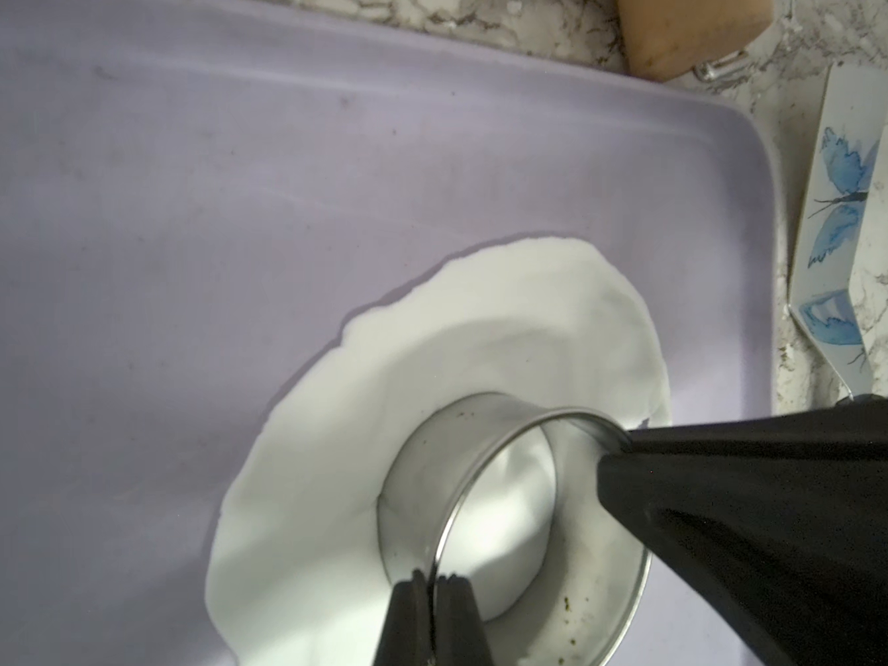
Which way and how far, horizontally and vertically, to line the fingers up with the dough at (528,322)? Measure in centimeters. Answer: right by 3.2; up by 3.1
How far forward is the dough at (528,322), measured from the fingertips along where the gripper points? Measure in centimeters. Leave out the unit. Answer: 6.7
